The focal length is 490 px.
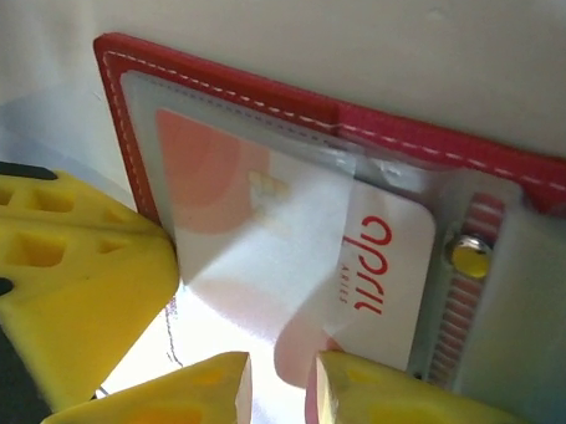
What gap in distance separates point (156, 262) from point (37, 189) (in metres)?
0.036

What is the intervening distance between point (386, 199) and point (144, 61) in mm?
52

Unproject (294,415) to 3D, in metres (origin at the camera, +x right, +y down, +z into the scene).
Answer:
(0.003, 0.048, 0.116)

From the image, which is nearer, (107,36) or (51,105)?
(107,36)

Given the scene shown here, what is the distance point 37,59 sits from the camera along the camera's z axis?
12.0cm

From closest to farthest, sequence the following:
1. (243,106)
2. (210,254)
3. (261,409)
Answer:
1. (243,106)
2. (210,254)
3. (261,409)

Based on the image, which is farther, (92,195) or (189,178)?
(92,195)

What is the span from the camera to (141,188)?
110 millimetres

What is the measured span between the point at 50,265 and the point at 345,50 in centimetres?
7.9

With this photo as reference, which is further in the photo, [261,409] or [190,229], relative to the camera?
[261,409]

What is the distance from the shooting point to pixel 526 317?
6.1cm

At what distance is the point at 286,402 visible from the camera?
0.374 ft

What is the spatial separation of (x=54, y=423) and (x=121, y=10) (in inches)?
2.74

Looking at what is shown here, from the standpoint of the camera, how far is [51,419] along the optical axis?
0.215ft

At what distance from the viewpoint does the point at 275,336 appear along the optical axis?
0.336 ft

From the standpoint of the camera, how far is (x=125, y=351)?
4.31 inches

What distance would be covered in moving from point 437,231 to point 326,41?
0.095ft

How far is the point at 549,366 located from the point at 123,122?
0.086 metres

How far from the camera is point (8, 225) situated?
0.102 metres

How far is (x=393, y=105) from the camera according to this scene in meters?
0.062

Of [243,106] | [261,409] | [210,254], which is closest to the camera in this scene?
[243,106]

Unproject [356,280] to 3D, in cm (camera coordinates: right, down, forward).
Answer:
(1.2, 1.1, 7.8)

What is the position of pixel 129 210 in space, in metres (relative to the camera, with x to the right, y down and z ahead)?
(-0.037, 0.000, 0.118)
